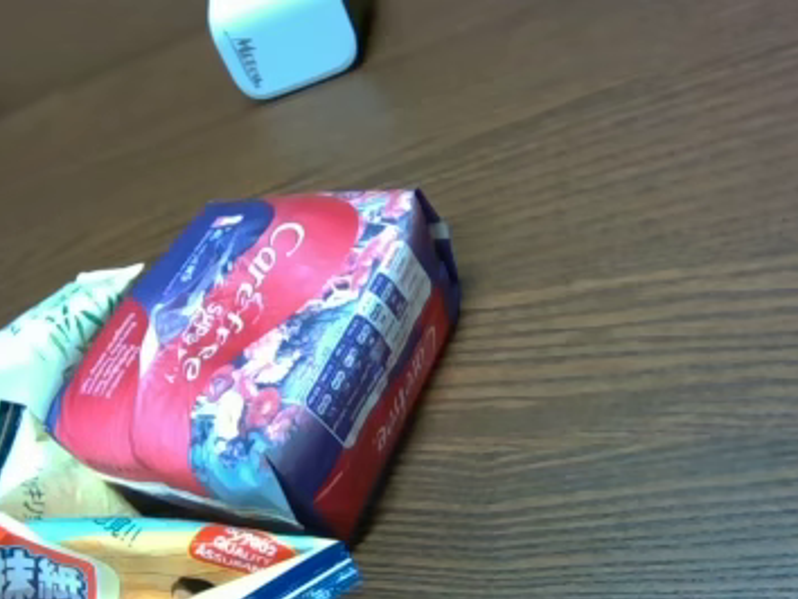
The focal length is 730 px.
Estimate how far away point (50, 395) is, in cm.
36.3
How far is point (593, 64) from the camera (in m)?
0.353
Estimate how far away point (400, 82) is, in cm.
42.6
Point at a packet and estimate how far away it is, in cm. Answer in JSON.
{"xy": [242, 392], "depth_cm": 23.3}
